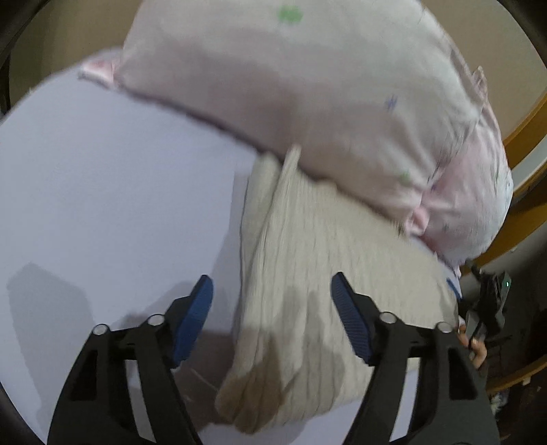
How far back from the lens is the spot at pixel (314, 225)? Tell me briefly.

Estimated at 214 millimeters.

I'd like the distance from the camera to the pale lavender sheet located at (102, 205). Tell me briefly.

Its depth is about 110 millimeters.

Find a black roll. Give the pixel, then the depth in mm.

I can't answer that: there isn't a black roll in the photo.

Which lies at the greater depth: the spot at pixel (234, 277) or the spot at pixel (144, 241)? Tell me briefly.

Farther: the spot at pixel (234, 277)

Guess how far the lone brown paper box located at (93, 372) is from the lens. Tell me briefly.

I can't answer that: there isn't a lone brown paper box in the photo.

